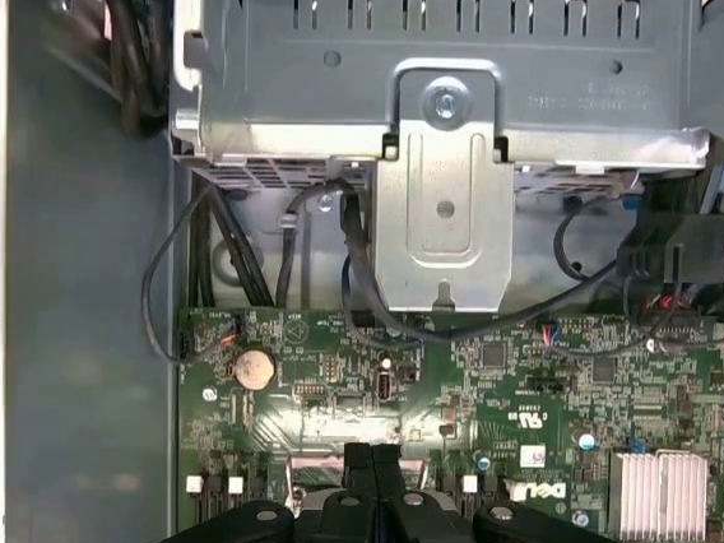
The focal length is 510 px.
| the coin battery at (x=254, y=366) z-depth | 25.2 cm |
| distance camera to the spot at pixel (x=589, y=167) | 18.6 cm |
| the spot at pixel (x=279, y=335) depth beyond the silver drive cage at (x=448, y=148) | 8.1 cm |
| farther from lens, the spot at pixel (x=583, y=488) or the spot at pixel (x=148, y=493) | The spot at pixel (x=583, y=488) |
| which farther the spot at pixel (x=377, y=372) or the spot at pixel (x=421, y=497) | The spot at pixel (x=377, y=372) |
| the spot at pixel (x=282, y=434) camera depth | 26.0 cm |
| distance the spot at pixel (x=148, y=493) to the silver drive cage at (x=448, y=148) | 19.8 cm |
